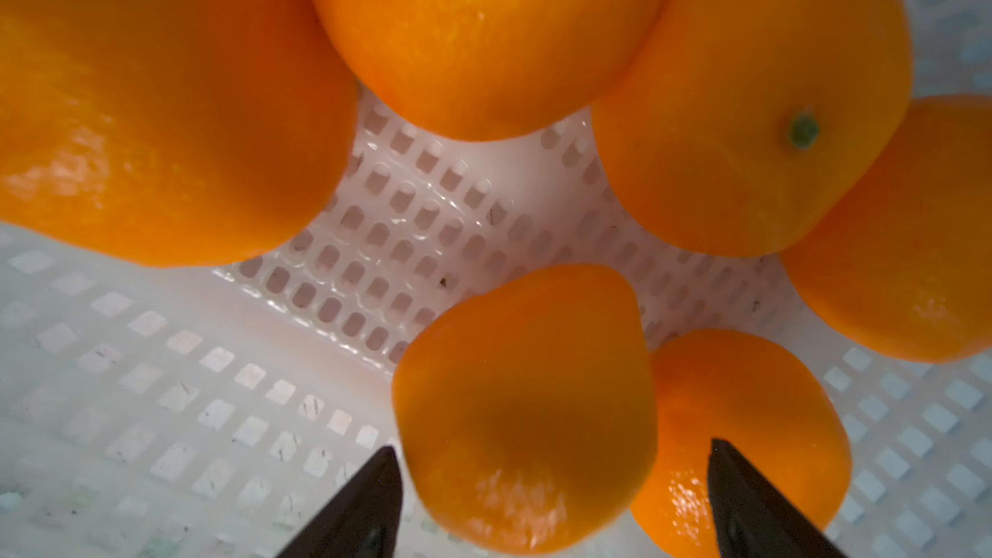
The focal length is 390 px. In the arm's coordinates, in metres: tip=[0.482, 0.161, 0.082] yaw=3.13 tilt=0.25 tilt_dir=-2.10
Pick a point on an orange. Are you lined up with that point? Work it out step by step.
Orange: at (750, 114)
Going straight down, the gripper lands at: (544, 457)
Error right in the picture ≈ 0.040 m
Error up in the picture ≈ 0.076 m
Picture right, in the arm's axes = (cos(yaw), sin(yaw)) = (cos(3.13), sin(3.13)) = (-1.000, 0.012)
Picture up, in the arm's axes = (-sin(yaw), cos(yaw)) = (-0.012, -1.000)
Move = error right * picture right + error up * picture up = 0.040 * (-1.000, 0.012) + 0.076 * (-0.012, -1.000) = (-0.041, -0.076) m
New position = tip + move = (0.482, 0.161) + (-0.041, -0.076) = (0.441, 0.085) m
Length of the move = sqrt((-0.041)^2 + (-0.076)^2) = 0.086 m
Lined up (within 0.02 m)? 0.086 >= 0.02, so no
